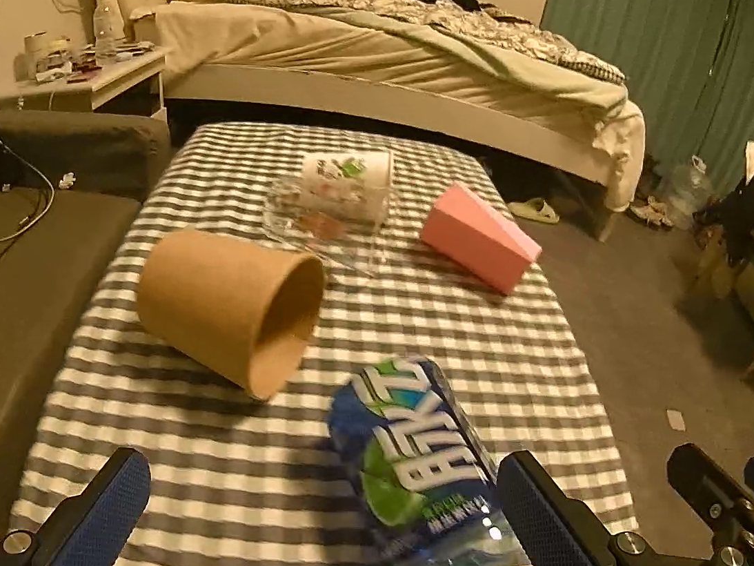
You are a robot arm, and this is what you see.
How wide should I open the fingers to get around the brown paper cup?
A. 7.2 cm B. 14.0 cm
A.
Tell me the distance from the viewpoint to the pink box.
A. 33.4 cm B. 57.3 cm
A.
